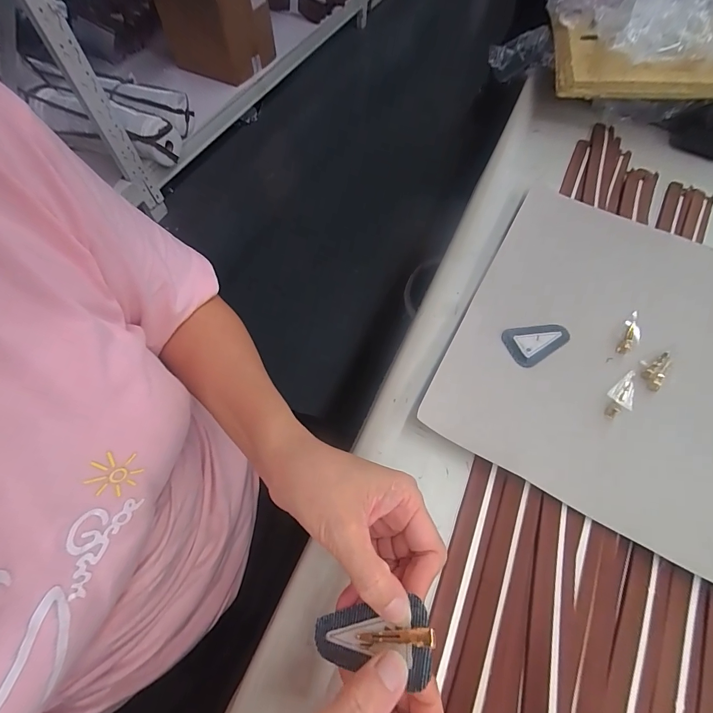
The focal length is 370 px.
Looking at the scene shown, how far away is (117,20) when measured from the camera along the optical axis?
1.809 meters

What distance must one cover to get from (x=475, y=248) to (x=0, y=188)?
40.6 centimetres

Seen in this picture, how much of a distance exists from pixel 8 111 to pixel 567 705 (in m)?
0.465

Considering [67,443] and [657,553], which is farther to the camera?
[657,553]

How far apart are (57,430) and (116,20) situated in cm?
254.8

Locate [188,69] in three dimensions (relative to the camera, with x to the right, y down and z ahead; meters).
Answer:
(-0.793, -1.354, 1.750)

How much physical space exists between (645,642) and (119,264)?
454 millimetres

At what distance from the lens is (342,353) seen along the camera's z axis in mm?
1822

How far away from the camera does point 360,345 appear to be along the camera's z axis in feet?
5.880

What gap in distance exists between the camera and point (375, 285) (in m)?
1.579

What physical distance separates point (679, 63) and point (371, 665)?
785 millimetres

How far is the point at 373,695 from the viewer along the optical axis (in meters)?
0.171

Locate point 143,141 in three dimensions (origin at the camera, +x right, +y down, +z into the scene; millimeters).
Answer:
(-758, -766, 1321)

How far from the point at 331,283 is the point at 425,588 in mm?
1529

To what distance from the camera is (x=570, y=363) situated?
361mm

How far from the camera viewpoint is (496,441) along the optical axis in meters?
0.312

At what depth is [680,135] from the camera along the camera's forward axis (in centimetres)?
57.5

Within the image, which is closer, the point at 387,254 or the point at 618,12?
the point at 618,12

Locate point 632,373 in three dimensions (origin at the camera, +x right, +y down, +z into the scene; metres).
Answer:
(0.267, 0.017, 0.359)

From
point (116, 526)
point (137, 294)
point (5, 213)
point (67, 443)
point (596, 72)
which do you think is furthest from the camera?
point (596, 72)

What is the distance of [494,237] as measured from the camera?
0.440m

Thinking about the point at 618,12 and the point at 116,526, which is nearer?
the point at 116,526

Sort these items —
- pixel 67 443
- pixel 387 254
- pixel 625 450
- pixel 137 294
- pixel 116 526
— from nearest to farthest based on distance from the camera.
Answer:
1. pixel 67 443
2. pixel 116 526
3. pixel 137 294
4. pixel 625 450
5. pixel 387 254
